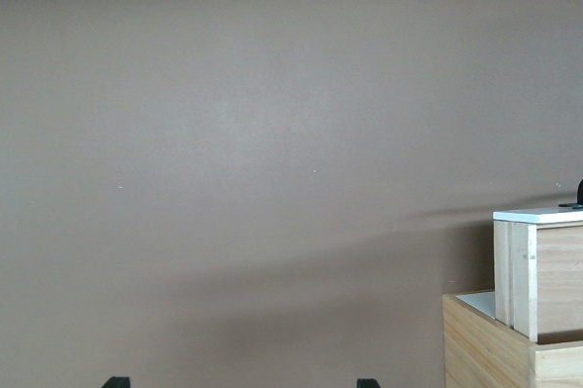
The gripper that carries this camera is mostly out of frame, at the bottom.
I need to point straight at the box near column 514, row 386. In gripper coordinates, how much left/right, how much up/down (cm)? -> 28.0cm right, 11.9cm down.
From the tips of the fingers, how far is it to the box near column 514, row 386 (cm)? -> About 39.1cm.
